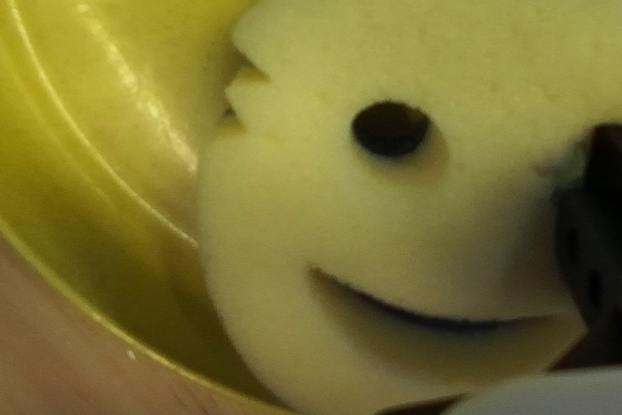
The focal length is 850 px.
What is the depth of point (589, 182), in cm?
15.0
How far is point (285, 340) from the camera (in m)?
0.167
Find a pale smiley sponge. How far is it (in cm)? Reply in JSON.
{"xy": [446, 56], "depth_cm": 14.5}
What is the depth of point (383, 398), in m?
0.168
